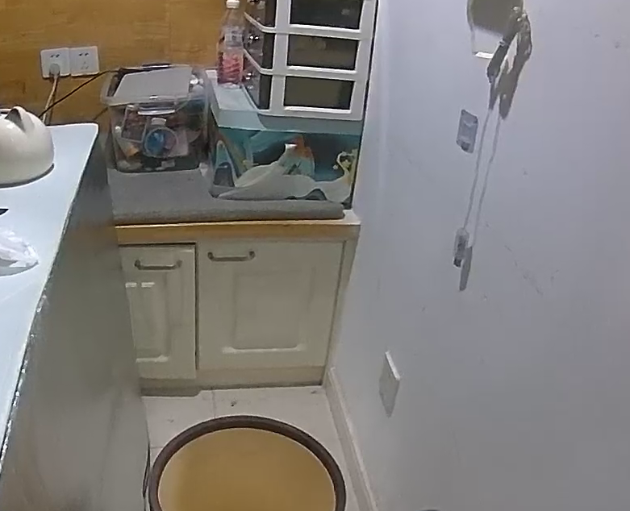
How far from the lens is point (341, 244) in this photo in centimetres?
141.5

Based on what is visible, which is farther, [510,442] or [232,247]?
[232,247]

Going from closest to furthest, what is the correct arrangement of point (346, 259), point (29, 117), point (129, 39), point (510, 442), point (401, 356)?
point (510, 442), point (29, 117), point (401, 356), point (346, 259), point (129, 39)

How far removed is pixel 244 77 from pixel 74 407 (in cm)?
98.9

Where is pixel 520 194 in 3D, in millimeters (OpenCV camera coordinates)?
(260, -84, 728)

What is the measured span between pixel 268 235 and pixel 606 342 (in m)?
0.91

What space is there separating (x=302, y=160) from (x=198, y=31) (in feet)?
2.06

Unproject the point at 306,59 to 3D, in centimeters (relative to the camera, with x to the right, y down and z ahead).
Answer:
(-0.8, -41.8, 122.9)

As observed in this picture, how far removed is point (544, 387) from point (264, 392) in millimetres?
1031

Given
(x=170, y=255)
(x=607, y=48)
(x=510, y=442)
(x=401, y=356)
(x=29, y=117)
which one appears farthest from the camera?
(x=170, y=255)

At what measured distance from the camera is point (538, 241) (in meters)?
0.69

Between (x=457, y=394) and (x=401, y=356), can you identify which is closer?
(x=457, y=394)

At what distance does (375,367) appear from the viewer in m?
1.26

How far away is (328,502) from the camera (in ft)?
2.37

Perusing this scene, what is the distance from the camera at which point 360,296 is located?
1.38 meters

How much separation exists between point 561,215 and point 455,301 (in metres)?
0.30

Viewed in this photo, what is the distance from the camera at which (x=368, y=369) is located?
1308 millimetres

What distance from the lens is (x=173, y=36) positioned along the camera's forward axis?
1.65m

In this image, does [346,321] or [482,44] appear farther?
[346,321]

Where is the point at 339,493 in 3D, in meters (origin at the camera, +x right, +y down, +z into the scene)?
(0.035, 0.292, 0.703)

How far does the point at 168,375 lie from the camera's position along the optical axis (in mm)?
1504

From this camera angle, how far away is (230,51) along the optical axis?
142.4 centimetres

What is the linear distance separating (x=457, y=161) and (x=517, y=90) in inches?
7.56
